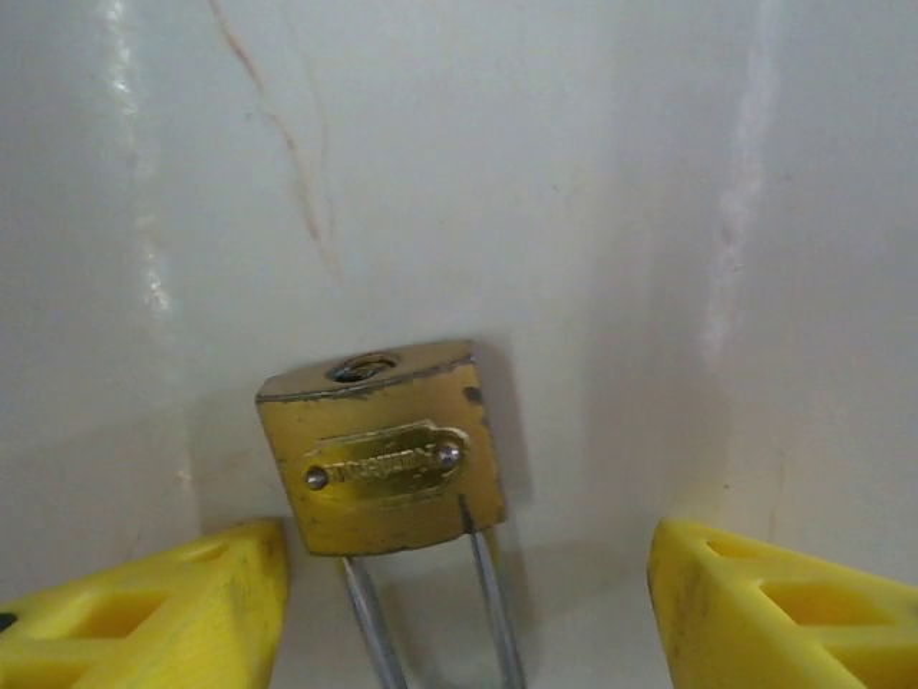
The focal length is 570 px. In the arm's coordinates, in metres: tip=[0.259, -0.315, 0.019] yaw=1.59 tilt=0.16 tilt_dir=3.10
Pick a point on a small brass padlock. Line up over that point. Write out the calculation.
Small brass padlock: at (385, 450)
Where the gripper would land: (469, 553)
Offset right in the picture ≈ -0.010 m
Offset up in the picture ≈ 0.026 m
Picture right, in the arm's axes = (cos(yaw), sin(yaw)) = (cos(1.59), sin(1.59)) = (-0.019, 1.000)
Picture up, in the arm's axes = (-sin(yaw), cos(yaw)) = (-1.000, -0.019)
Move = offset right × picture right + offset up × picture up = -0.010 × (-0.019, 1.000) + 0.026 × (-1.000, -0.019) = (-0.026, -0.010) m
New position = tip + move = (0.259, -0.315) + (-0.026, -0.010) = (0.233, -0.325) m
Distance to move = √((-0.026)² + (-0.010)²) = 0.028 m
Lined up already (within 0.02 m)? 0.028 ≥ 0.02, so no
